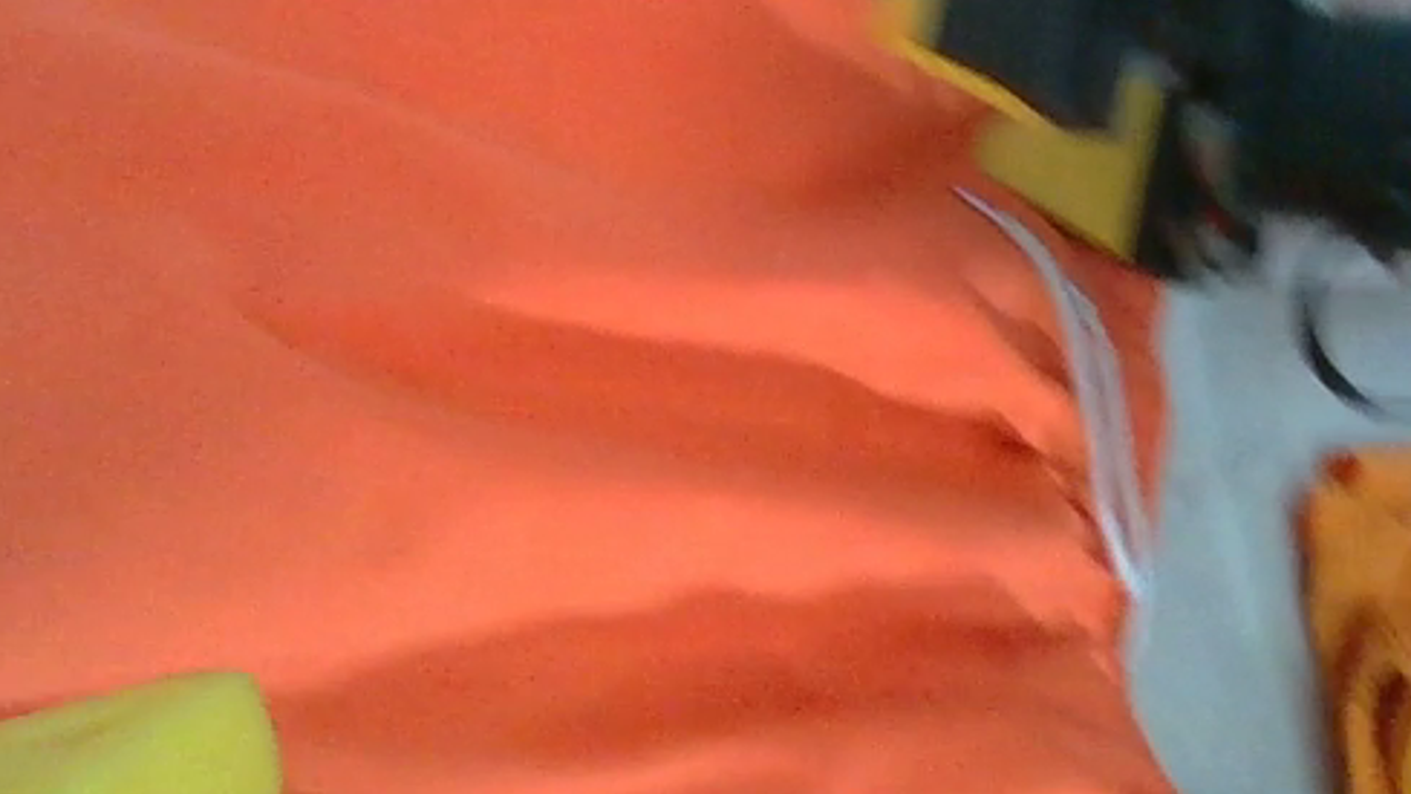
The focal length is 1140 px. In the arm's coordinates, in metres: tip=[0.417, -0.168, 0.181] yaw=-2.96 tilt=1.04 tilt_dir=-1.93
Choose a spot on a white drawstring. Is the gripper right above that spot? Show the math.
White drawstring: at (1126, 512)
Spot straight below the gripper: (258, 750)
Error right in the picture ≈ 0.241 m
Error up in the picture ≈ 0.070 m
Picture right, in the arm's axes = (cos(yaw), sin(yaw)) = (cos(-2.96), sin(-2.96)) = (-0.984, -0.181)
Picture up, in the arm's axes = (-sin(yaw), cos(yaw)) = (0.181, -0.984)
Move = error right × picture right + error up × picture up = 0.241 × (-0.984, -0.181) + 0.070 × (0.181, -0.984) = (-0.224, -0.113) m
Goal = tip + move = (0.417, -0.168) + (-0.224, -0.113) = (0.193, -0.281) m
Length of the move = √((-0.224)² + (-0.113)²) = 0.251 m
Lined up (within 0.02 m)? 0.251 ≥ 0.02, so no
